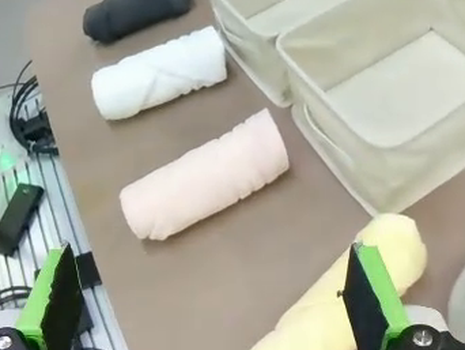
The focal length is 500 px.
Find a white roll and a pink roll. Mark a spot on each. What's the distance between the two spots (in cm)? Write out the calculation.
White roll: at (188, 64), depth ≈ 73.0 cm
Pink roll: at (226, 169), depth ≈ 59.1 cm
Difference in the image plane ≈ 15.0 cm
Depth difference = 73.0 - 59.1 = 13.9 cm
Total distance = √(difference in the image plane² + depth difference²) = √(15.0² + 13.9²) = 20.5 cm
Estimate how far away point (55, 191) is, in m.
0.93
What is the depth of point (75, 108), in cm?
83.6
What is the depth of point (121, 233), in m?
0.66
